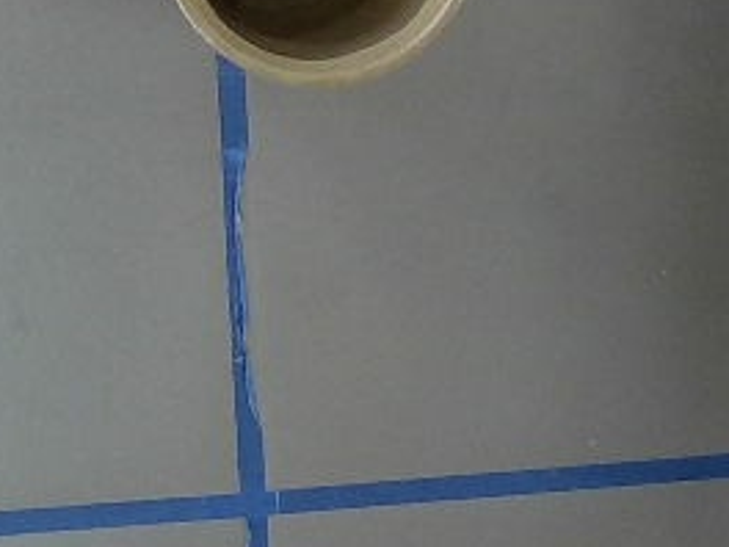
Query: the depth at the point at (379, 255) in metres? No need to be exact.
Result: 0.47
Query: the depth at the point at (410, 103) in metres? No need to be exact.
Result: 0.46
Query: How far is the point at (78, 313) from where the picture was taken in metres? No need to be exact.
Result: 0.46
